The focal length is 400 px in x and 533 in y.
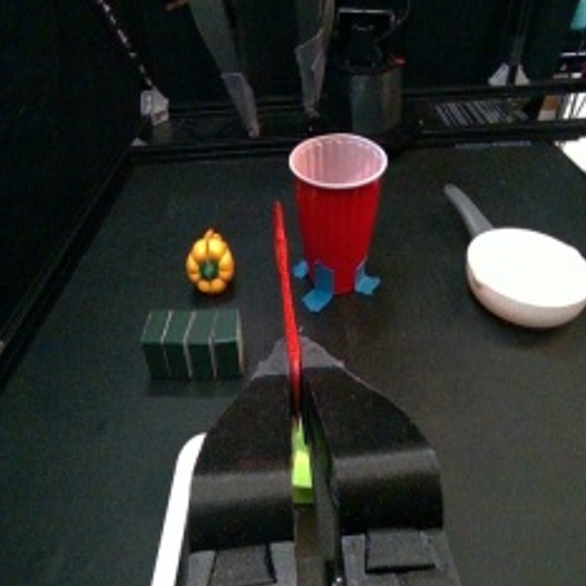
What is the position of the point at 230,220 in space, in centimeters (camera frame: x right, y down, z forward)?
(-8.7, -7.6, 54.7)

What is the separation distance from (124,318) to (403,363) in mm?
297

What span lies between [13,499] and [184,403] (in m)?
0.141

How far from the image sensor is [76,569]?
268 millimetres

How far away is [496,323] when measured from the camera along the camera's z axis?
1.305 ft

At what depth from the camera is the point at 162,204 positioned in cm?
58.5

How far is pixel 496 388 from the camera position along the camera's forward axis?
348 millimetres

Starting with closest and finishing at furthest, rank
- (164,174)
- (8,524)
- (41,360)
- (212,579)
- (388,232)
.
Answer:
(212,579), (8,524), (41,360), (388,232), (164,174)

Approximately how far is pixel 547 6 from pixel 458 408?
694 millimetres

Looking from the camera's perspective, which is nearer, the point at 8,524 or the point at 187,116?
the point at 8,524

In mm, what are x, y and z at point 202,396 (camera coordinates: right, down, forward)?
(-83, 71, 359)

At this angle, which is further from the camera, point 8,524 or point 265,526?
point 8,524

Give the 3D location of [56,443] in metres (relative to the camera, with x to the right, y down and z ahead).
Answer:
(-0.204, 0.098, 0.332)

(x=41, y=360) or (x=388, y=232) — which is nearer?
(x=41, y=360)

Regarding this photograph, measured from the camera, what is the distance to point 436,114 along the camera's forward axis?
0.736 meters

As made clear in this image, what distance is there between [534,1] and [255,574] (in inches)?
35.96

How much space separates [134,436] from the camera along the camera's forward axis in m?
0.334

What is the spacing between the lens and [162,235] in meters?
0.533

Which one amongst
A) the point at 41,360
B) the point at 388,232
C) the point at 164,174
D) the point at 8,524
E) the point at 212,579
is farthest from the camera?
the point at 164,174

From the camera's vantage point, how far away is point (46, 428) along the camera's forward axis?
13.47 inches

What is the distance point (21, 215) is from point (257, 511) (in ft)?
1.542

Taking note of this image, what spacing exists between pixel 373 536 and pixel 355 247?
0.347 m

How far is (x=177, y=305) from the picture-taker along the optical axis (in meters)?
0.439
